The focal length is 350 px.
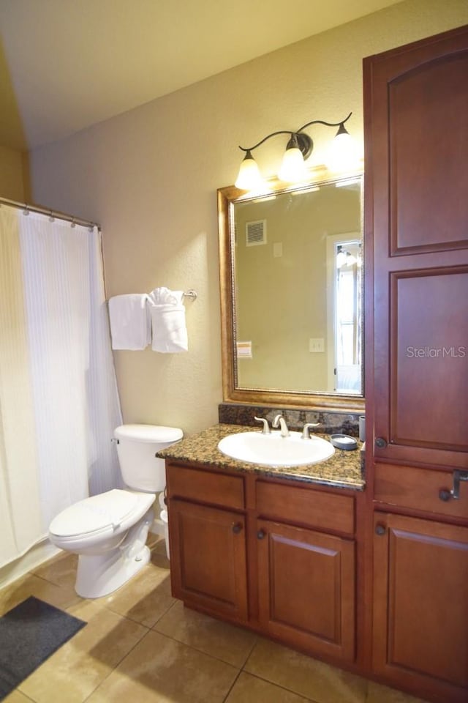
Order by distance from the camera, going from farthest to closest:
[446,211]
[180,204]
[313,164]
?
[180,204]
[313,164]
[446,211]

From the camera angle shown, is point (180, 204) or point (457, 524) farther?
point (180, 204)

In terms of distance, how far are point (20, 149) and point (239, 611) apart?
10.3 feet

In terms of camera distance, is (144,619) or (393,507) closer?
(393,507)

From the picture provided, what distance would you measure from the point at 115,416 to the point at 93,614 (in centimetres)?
106

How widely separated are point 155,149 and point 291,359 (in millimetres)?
1457

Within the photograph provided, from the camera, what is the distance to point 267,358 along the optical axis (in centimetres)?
187

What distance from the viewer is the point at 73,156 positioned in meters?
2.38

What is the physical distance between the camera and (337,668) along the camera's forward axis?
1.38m

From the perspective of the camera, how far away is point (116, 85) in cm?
191

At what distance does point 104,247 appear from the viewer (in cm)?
233

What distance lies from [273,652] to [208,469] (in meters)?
0.80

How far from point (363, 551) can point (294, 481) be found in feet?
1.03

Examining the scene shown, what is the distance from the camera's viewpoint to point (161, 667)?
141 cm

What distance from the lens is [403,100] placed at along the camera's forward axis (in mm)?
1062

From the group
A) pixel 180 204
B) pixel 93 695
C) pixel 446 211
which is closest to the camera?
pixel 446 211

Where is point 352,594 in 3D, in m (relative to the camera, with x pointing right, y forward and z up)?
(0.41, 1.24, -0.85)

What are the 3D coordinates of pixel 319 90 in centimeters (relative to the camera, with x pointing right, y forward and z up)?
(39, 163, 120)

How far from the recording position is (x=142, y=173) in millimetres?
2129

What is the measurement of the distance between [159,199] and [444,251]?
5.29 ft

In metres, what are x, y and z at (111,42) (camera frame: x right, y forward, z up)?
(-0.56, 1.63, 1.42)

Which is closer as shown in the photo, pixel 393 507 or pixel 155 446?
pixel 393 507

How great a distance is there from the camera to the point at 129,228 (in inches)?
87.4
